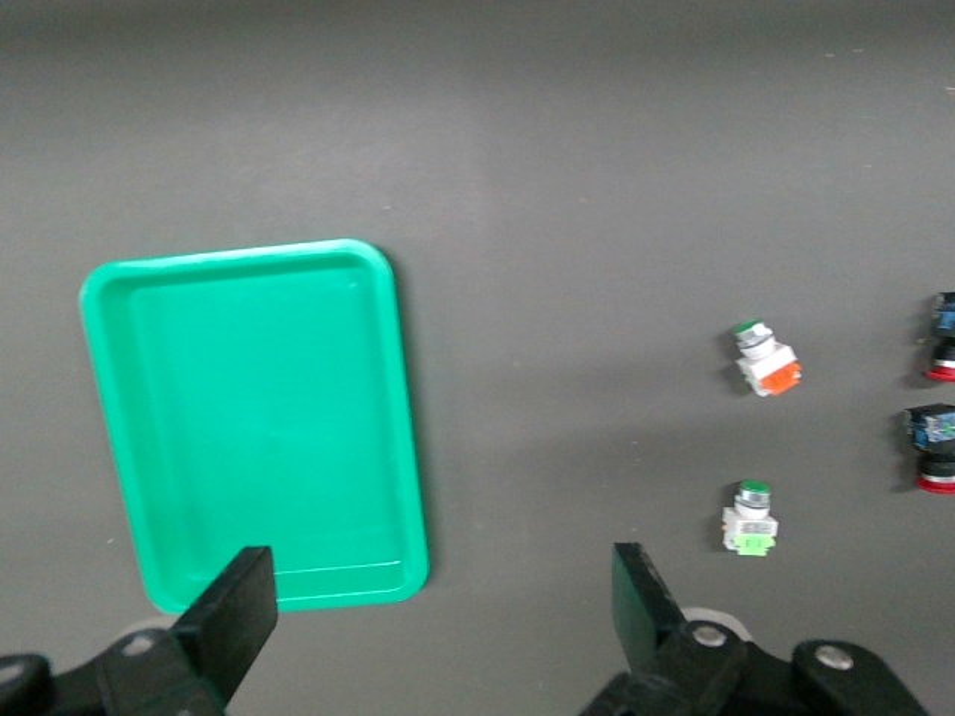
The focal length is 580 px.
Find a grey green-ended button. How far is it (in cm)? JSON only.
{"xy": [751, 519], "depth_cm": 52.0}
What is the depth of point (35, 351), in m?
0.520
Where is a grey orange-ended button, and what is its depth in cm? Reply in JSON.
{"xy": [769, 363], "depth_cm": 49.3}
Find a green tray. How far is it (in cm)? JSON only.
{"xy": [252, 416], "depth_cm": 53.0}
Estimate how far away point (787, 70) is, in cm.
47.4
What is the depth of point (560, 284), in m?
0.508
